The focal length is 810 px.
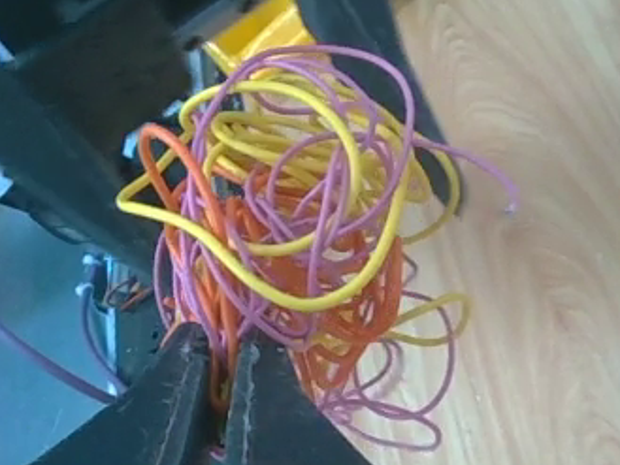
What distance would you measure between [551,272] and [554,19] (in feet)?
0.490

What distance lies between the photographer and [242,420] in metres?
0.095

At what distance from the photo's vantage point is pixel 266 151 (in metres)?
0.168

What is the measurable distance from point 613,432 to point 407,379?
113 millimetres

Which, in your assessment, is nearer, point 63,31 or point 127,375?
point 63,31

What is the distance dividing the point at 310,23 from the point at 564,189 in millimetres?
249

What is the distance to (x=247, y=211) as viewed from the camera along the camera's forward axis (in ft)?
0.509

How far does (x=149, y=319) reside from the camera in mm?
601

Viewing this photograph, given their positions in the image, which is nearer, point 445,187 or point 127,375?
point 445,187

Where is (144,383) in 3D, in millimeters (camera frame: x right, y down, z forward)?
(-23, 21, 109)

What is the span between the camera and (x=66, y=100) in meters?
0.213

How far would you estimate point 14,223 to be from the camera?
810mm

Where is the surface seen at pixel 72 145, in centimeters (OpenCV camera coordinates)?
(-5.5, -2.0, 18.2)

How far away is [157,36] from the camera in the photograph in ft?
0.706

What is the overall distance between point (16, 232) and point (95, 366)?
0.784 ft

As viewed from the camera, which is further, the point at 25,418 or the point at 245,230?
the point at 25,418

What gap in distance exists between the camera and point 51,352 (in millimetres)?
677
